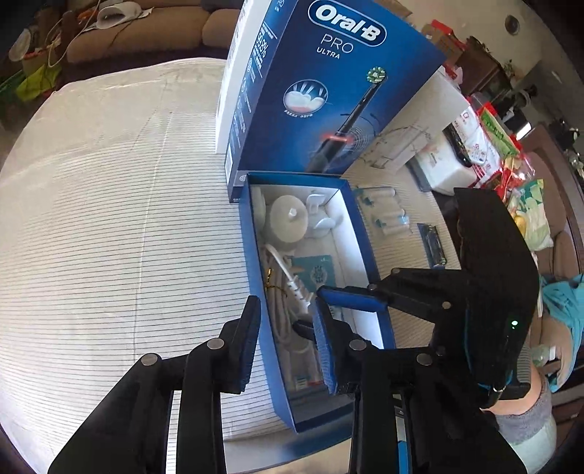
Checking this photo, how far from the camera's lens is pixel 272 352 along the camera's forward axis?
0.482ft

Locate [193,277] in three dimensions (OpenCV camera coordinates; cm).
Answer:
(-8.4, 3.1, 18.7)

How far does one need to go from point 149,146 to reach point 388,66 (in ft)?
0.85

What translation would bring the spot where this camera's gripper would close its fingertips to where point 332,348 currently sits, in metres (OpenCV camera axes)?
(0.017, 0.006, -0.051)

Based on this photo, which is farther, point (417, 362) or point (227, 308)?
point (227, 308)

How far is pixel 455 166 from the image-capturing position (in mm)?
322

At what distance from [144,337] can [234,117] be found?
20.7cm

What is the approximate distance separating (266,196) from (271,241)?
0.146ft

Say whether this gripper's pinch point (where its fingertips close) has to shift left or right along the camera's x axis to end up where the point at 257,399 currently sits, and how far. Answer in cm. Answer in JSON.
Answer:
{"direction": "left", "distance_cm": 2.7}

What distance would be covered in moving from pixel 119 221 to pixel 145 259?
0.170ft

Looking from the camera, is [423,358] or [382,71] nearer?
[423,358]

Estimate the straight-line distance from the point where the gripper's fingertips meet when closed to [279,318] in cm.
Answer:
6.9

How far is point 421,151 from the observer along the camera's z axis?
38.6cm

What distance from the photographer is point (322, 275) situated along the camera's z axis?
0.23 m

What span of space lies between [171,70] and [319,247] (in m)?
0.41

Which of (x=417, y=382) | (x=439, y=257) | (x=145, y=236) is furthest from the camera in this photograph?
(x=439, y=257)

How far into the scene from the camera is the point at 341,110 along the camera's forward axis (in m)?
0.14

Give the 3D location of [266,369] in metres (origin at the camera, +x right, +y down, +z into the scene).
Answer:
(-0.018, 0.109, 0.171)

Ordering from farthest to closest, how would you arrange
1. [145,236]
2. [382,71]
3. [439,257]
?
1. [439,257]
2. [145,236]
3. [382,71]

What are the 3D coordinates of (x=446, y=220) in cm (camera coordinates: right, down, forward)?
(32.4, -4.6, 37.7)

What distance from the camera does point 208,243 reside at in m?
0.20

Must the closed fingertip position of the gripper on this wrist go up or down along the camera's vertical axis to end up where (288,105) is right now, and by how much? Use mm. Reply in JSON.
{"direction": "up", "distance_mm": 123}

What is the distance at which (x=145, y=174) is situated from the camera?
205 millimetres

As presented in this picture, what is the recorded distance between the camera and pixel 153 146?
0.22m

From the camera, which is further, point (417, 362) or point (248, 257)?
point (248, 257)

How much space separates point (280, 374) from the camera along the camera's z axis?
0.445 ft

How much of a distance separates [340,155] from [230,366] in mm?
183
